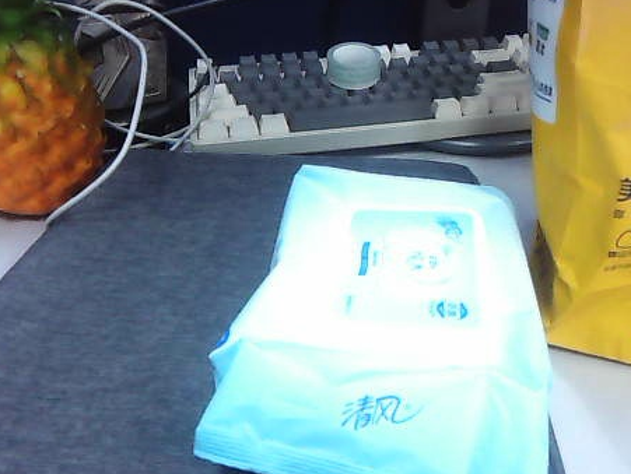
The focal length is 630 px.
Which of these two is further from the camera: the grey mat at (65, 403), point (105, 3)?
point (105, 3)
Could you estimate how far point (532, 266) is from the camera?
13.7 inches
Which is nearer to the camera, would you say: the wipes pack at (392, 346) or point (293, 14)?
the wipes pack at (392, 346)
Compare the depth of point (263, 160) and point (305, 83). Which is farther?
point (305, 83)
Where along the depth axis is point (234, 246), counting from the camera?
14.8 inches
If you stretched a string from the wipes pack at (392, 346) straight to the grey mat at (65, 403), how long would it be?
5.7 inches
